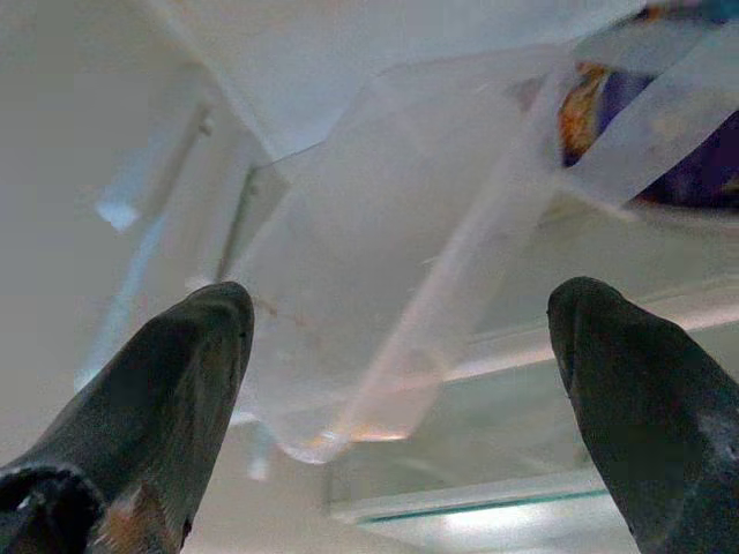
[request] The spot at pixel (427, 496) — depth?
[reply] About 35.7 centimetres.
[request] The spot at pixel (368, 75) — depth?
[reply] About 33.5 centimetres.
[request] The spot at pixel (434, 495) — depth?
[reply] About 35.5 centimetres.
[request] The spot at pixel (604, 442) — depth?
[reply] About 8.2 centimetres.
